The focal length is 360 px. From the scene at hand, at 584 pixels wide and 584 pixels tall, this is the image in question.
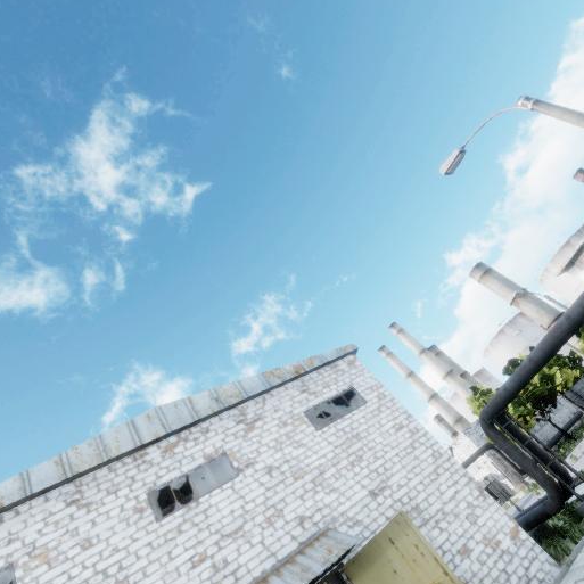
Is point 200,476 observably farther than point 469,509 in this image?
Yes

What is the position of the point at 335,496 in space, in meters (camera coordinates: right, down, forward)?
(1.53, 7.31, 12.35)

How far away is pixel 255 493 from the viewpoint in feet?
39.6

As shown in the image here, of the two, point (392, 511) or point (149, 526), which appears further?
point (392, 511)

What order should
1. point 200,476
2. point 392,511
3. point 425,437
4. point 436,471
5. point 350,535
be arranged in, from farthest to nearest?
point 200,476 > point 425,437 > point 436,471 > point 392,511 > point 350,535

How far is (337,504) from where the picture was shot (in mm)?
12148

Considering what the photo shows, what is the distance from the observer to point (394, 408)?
15.8 metres

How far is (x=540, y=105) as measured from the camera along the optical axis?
9336 mm

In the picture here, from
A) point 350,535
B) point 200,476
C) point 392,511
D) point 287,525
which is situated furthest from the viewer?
point 200,476

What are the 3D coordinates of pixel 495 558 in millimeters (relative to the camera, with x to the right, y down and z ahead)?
(6887, 9046, 11486)

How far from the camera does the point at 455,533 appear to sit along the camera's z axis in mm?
11947

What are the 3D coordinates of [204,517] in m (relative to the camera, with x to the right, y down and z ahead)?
(-2.81, 7.28, 11.25)

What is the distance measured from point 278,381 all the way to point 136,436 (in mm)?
5861

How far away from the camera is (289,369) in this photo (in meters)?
16.3

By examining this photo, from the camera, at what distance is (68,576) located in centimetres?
961

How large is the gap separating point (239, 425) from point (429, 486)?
764cm

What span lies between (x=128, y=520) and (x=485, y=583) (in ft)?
37.7

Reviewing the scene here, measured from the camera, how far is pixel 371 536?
37.7 feet

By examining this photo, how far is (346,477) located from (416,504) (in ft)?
8.67

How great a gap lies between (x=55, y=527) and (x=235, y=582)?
5566 millimetres

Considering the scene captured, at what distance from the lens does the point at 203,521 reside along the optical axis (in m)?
11.1

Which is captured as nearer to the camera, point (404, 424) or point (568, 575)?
point (568, 575)

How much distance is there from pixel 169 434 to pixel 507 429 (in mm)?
14921
